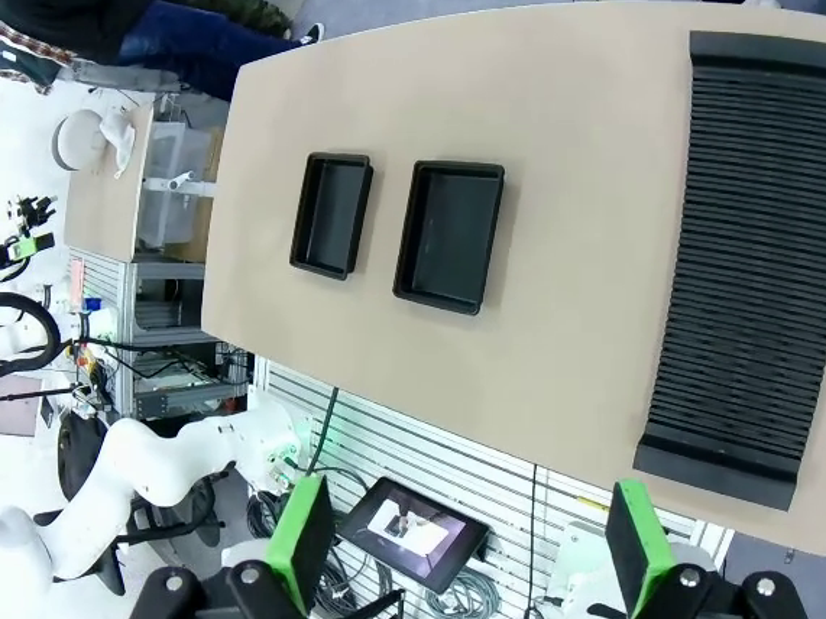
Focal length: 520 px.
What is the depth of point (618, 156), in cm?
55.6
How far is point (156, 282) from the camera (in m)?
2.33
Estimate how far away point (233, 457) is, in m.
0.97
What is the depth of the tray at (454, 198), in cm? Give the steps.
Real span ≈ 19.1 cm
Edge pixels: (435, 307), (461, 163)
Apparent span = √((461 − 435)² + (307 − 163)²) = 146 px
Depth = focal length × real span ÷ apparent span = 520 × 19.1 ÷ 146 = 68.0 cm
